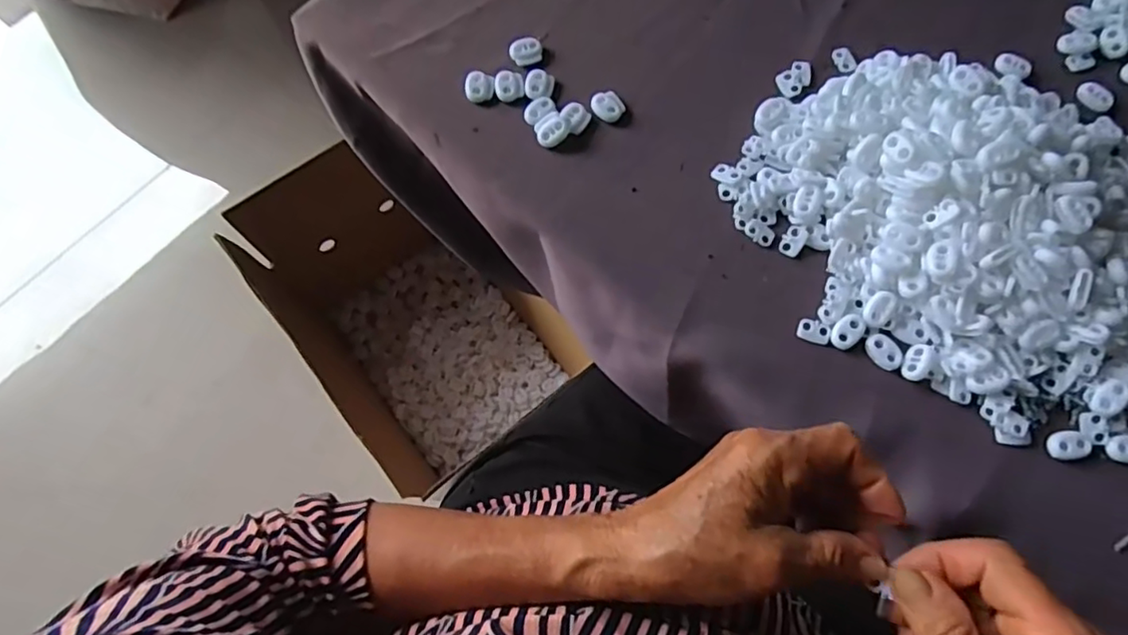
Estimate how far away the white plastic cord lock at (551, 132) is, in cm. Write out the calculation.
Edges: (538, 143), (566, 120)
True size ≈ 2.3 cm
Size in the image = √((566 - 538)² + (143 - 120)²) = 36 px
Focal length ≈ 620 px
Distance = focal length × true size / size in the image = 620 × 2.3 / 36 = 39.6 cm
